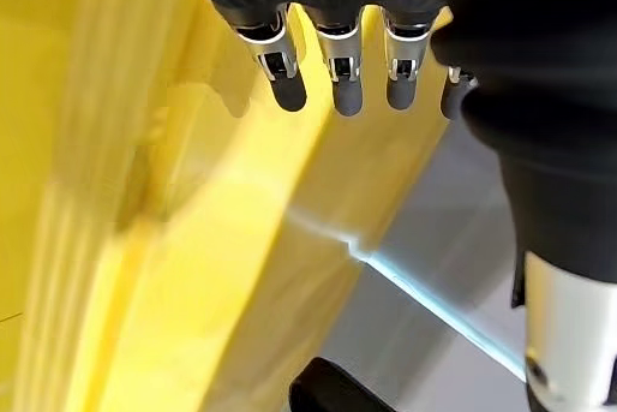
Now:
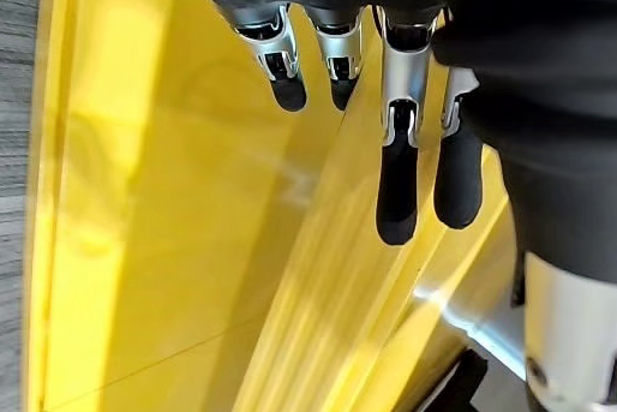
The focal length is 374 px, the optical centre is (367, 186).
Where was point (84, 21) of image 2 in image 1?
out of view
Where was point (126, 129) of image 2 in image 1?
out of view
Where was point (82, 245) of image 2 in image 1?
out of view
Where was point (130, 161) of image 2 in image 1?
out of view
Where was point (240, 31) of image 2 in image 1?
on the gripper
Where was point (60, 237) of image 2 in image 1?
out of view
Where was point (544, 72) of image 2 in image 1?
on the gripper
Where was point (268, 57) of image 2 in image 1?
on the gripper
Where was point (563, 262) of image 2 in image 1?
on the gripper
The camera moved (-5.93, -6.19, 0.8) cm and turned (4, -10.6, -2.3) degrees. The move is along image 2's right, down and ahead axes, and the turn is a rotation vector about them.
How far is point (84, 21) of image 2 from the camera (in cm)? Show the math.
Same point in image 1: out of view, so can't triangulate
Estimated depth ≈ 34.3 cm
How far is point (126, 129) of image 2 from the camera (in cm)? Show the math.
Same point in image 1: out of view, so can't triangulate
Estimated depth ≈ 39.5 cm
